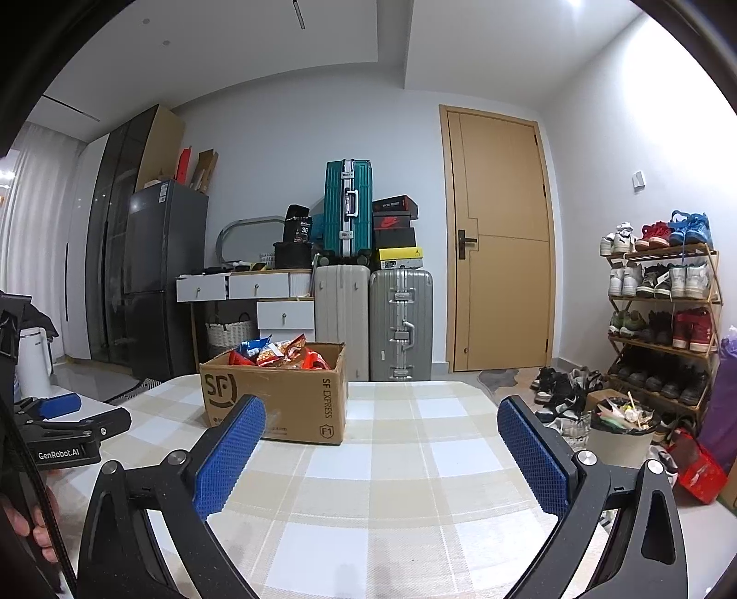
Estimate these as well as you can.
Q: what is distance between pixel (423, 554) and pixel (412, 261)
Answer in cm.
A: Straight line: 179.7 centimeters.
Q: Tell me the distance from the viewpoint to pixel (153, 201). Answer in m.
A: Looks like 1.597 meters.
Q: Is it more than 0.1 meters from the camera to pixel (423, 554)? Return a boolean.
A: true
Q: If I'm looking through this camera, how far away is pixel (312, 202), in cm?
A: About 225.6 centimeters from the camera.
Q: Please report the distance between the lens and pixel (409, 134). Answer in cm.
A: It's about 220.8 centimeters away.
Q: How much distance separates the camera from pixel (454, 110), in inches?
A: Close to 86.4 inches.
